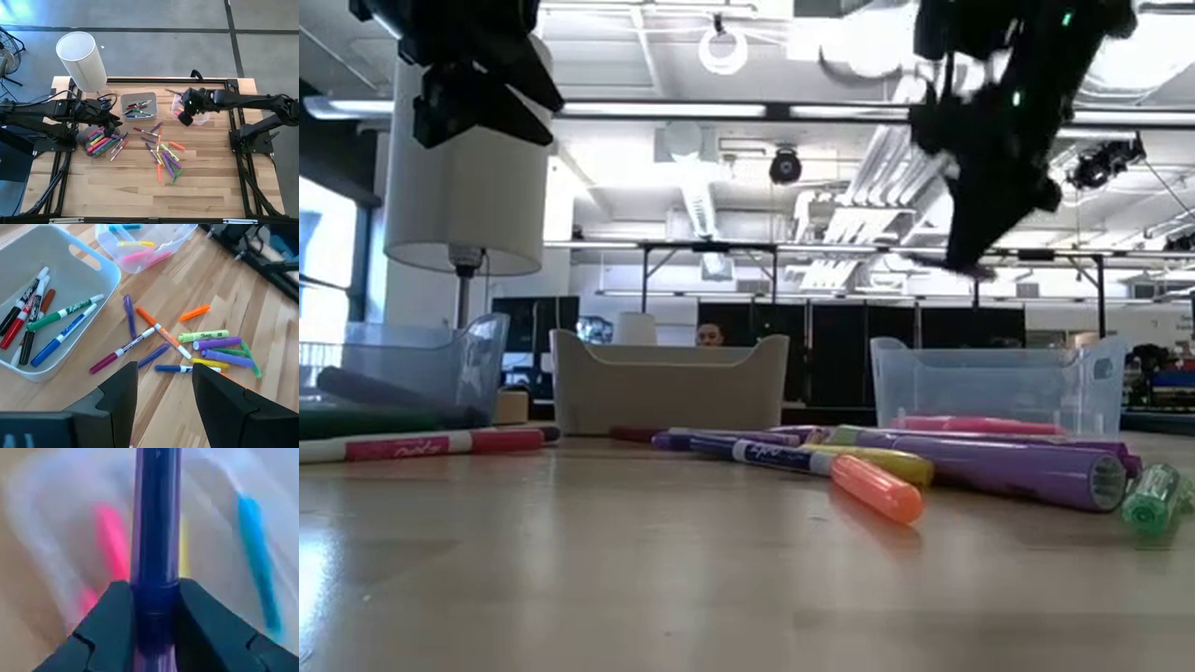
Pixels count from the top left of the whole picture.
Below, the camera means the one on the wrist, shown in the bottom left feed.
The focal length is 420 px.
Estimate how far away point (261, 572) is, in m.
0.245
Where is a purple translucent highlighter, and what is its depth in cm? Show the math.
Location: (156, 487)
Edges: (131, 568), (178, 568)
Size in pixels = 178 - 131 = 47 px
Real size ≈ 1.0 cm
Distance = focal length * real size / size in pixels = 420 * 1.0 / 47 = 8.9 cm
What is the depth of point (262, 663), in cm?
6.4
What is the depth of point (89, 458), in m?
0.257
